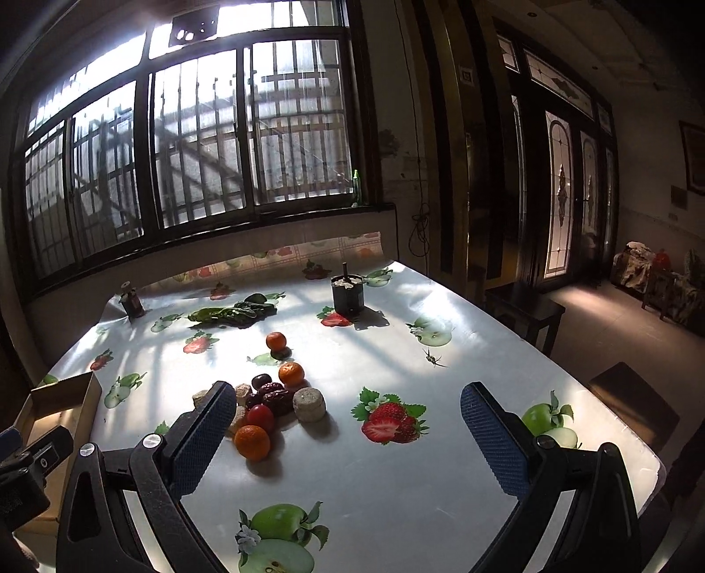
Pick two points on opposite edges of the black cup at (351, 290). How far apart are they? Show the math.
Actual size ≈ 5.5 cm
Endpoints: (332, 291), (363, 290)
Size in the image = sqrt((363 - 332)^2 + (291 - 290)^2) = 31 px
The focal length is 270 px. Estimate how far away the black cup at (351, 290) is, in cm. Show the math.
Distance = focal length * actual size / size in the image = 270 * 5.5 / 31 = 47.9 cm
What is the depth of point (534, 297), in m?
1.153
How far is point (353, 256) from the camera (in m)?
0.739
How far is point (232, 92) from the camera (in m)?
1.026
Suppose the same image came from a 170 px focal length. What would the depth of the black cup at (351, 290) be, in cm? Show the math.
Distance = focal length * actual size / size in the image = 170 * 5.5 / 31 = 30.2 cm
